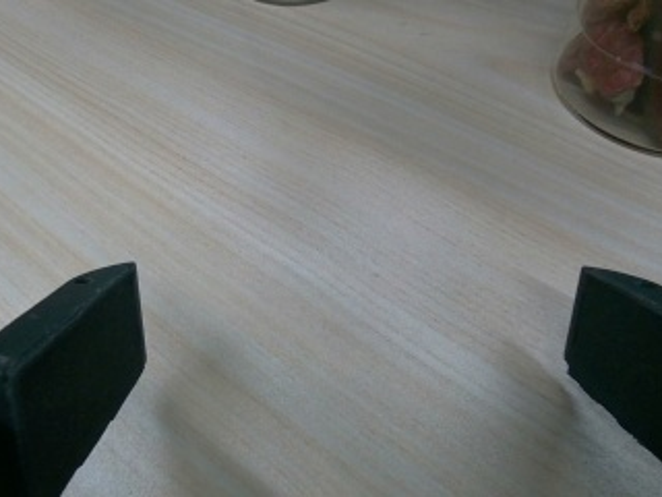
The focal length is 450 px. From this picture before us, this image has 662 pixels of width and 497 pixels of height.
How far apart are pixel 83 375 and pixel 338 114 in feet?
0.367

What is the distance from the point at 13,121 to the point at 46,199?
0.042 metres

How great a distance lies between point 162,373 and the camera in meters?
0.105

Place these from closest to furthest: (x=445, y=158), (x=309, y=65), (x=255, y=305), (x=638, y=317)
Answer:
(x=638, y=317) → (x=255, y=305) → (x=445, y=158) → (x=309, y=65)

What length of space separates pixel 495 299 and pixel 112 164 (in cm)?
11.9

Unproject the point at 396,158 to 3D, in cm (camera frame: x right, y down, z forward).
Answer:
(2.0, -2.8, 13.8)

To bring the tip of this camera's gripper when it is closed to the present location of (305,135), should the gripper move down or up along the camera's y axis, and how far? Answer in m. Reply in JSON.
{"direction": "up", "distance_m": 0.043}

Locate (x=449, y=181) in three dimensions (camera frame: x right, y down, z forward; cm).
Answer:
(3.5, -2.0, 13.4)

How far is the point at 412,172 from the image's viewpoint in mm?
135

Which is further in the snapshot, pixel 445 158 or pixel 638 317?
pixel 445 158

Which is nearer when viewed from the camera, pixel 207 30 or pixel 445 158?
pixel 445 158

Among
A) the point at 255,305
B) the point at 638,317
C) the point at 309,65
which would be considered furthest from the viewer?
the point at 309,65

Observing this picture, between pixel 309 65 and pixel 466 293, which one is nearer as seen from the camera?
pixel 466 293

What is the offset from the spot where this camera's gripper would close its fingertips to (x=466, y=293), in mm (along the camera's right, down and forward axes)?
(30, 5, 2)

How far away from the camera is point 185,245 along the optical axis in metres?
0.123

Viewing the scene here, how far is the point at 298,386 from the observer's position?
4.06 inches

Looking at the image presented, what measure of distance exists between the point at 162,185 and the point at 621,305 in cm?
11.8

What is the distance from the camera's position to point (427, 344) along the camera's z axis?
108 millimetres

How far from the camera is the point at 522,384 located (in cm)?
10.3

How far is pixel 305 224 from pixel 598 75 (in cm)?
9.7

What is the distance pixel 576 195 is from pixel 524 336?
0.048 metres

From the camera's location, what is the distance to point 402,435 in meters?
0.098

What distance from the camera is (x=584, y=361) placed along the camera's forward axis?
8.4 centimetres

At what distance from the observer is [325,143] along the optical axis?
14.2 centimetres

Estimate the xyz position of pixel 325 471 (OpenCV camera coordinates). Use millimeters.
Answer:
(-1, 47, 94)

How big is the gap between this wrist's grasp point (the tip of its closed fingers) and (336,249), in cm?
1.2

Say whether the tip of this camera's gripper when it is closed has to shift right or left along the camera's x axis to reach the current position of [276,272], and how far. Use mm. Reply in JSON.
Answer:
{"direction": "left", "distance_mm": 19}
